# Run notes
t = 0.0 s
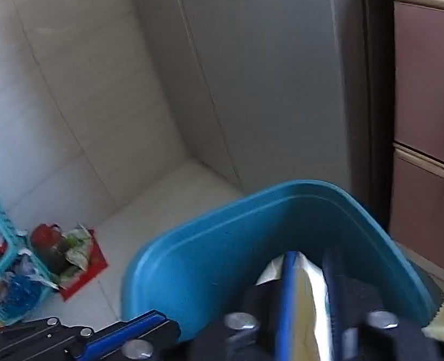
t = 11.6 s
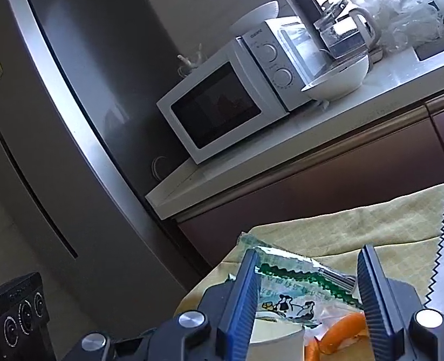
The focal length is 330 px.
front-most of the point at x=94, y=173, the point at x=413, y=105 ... The point at x=413, y=105
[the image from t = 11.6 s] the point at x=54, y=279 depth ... 150 cm
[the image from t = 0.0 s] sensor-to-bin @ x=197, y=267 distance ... 31 cm
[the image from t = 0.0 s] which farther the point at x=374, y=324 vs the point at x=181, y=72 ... The point at x=181, y=72
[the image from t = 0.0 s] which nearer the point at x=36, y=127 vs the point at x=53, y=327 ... The point at x=53, y=327
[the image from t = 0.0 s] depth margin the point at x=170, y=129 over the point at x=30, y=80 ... 41 cm
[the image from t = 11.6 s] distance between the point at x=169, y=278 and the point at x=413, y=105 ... 80 cm
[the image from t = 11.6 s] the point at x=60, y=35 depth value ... 91 cm
